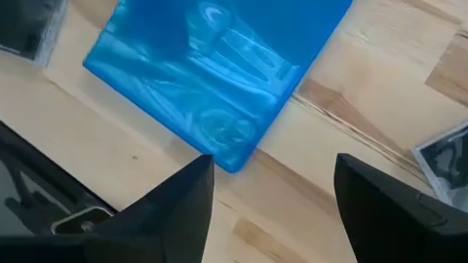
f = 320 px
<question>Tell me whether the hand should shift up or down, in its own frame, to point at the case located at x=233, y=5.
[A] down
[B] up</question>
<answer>B</answer>
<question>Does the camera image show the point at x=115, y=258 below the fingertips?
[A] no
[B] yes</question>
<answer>B</answer>
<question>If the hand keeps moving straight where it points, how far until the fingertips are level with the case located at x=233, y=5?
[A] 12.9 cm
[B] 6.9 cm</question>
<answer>A</answer>
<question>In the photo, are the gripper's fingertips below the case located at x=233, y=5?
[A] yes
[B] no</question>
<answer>A</answer>
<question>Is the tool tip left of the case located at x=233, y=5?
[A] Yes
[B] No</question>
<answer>B</answer>
